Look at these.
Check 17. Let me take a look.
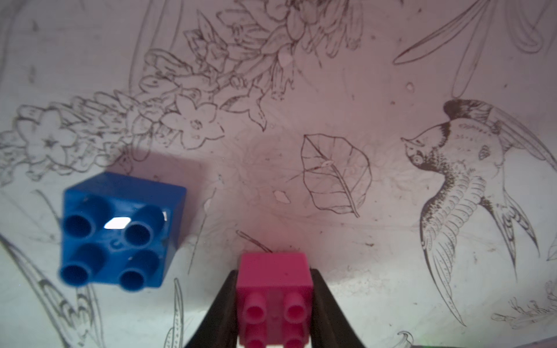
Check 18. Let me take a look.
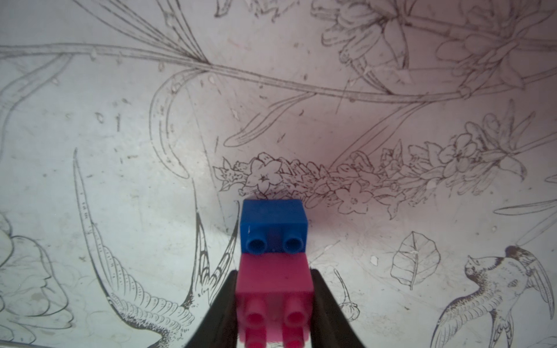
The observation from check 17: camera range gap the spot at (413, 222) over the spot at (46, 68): 4.5 cm
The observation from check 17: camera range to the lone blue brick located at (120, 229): 6.6 cm
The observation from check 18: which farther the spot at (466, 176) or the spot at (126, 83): the spot at (466, 176)
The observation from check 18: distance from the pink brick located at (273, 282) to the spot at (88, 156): 10.1 cm
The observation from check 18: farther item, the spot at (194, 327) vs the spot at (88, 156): the spot at (194, 327)
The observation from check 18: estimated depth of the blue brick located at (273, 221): 8.9 cm
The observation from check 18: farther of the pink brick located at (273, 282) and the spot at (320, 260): the spot at (320, 260)
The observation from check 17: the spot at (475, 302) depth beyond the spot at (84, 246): 7.7 cm
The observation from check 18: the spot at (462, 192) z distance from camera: 11.1 cm
